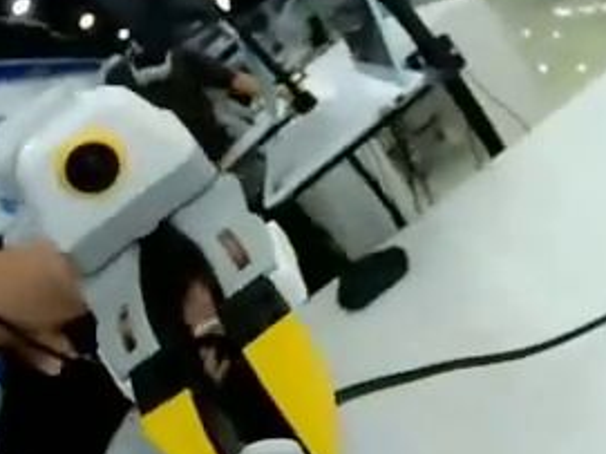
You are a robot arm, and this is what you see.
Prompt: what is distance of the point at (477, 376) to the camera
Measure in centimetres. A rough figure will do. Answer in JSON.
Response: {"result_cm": 35}

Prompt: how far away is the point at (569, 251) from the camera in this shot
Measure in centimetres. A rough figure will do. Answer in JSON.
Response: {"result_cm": 39}

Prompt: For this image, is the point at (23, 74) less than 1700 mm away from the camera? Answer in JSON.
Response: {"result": false}

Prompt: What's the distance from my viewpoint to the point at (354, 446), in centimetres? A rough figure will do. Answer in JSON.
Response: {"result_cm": 37}

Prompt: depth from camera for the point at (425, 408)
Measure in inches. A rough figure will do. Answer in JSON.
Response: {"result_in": 14}

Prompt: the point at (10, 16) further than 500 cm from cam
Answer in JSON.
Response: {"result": false}

